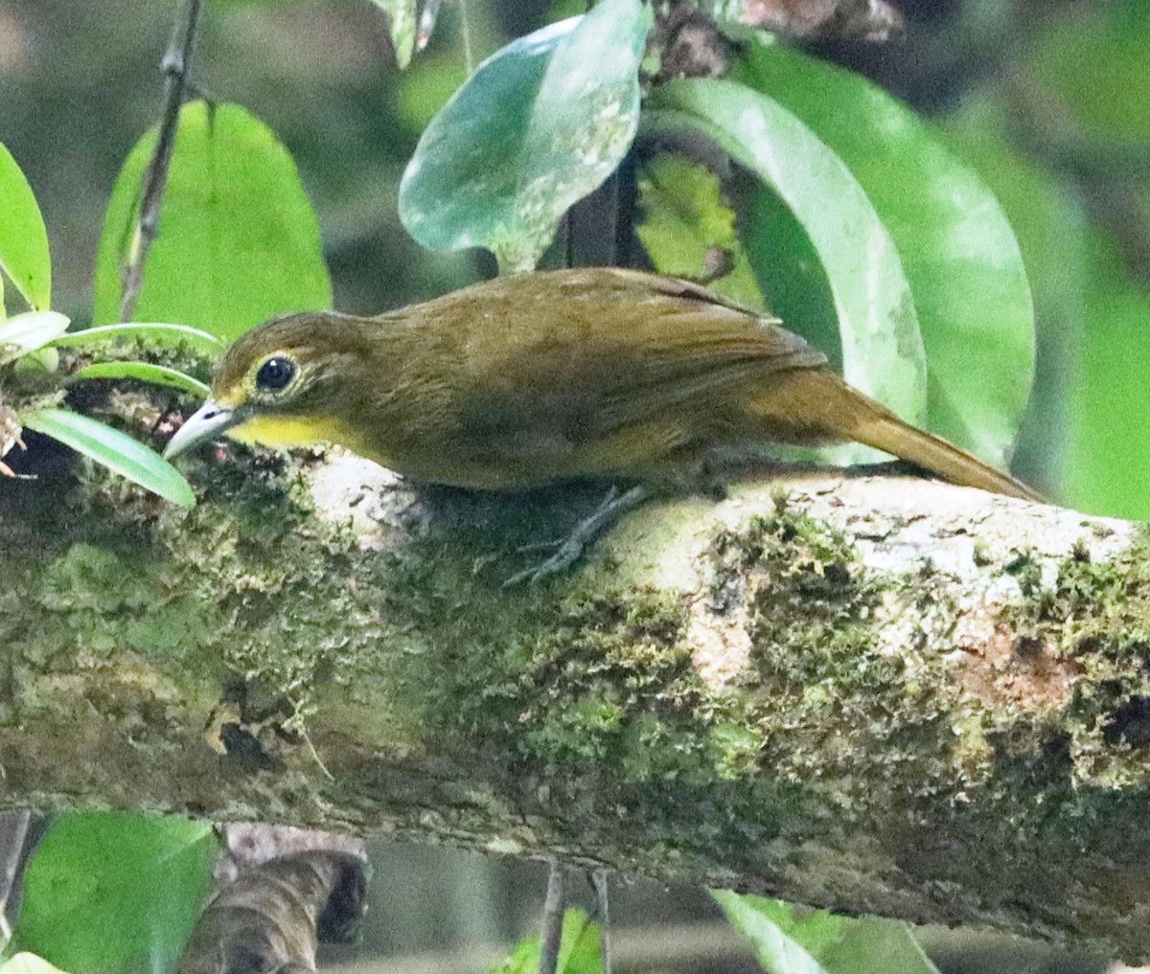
[request] Compute the depth of the bird located at (558, 385) in camera coordinates.
[A] 41 centimeters
[B] 176 centimeters
[C] 85 centimeters
[reply] A
[request] What's the actual width across the bird located at (558, 385)? Roughly is fine.
[reply] 4 centimeters.
[request] how long is the thing, the bird located at (558, 385)
[A] 36 centimeters
[B] 17 centimeters
[C] 25 centimeters
[reply] B
